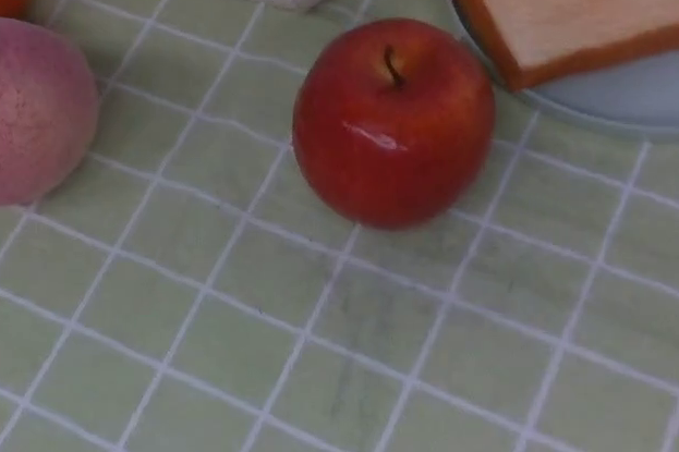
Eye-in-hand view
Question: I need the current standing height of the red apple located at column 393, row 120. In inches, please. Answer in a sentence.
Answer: Its top is 2.8 inches up.

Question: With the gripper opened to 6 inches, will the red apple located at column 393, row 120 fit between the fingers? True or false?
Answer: true

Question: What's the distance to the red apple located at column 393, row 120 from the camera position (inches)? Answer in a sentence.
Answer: It's roughly 14.7 inches from the lens.

